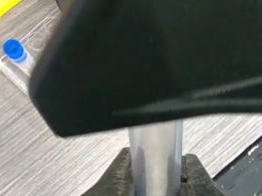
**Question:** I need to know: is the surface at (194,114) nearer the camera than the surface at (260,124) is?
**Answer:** yes

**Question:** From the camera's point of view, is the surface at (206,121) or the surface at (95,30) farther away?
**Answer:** the surface at (206,121)

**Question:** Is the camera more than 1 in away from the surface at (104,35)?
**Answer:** yes

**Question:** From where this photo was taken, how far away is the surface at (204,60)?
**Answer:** 2.5 in

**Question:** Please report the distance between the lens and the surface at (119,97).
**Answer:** 2.7 in

